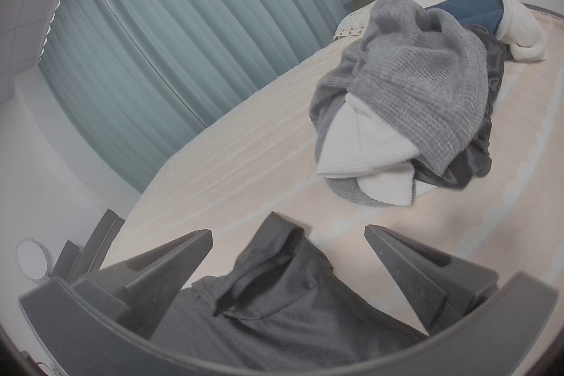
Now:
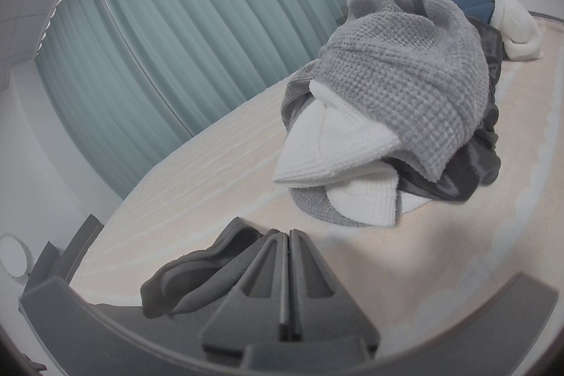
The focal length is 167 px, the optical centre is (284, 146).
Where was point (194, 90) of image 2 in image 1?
[204, 81]
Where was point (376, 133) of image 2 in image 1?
[403, 145]
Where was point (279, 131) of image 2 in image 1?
[303, 123]
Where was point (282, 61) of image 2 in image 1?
[291, 48]
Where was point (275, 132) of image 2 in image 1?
[299, 125]
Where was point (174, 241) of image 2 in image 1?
[214, 228]
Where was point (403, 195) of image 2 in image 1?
[417, 183]
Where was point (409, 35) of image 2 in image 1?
[430, 67]
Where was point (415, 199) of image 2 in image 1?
[426, 186]
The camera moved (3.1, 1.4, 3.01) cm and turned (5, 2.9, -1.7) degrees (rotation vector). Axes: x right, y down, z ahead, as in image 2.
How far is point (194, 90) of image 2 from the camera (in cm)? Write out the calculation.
Match in image 1: (204, 81)
Lens distortion: too large to triangulate
Estimated depth ≈ 121.5 cm
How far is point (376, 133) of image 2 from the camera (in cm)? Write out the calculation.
Match in image 1: (403, 145)
Lens distortion: too large to triangulate
Estimated depth ≈ 6.3 cm
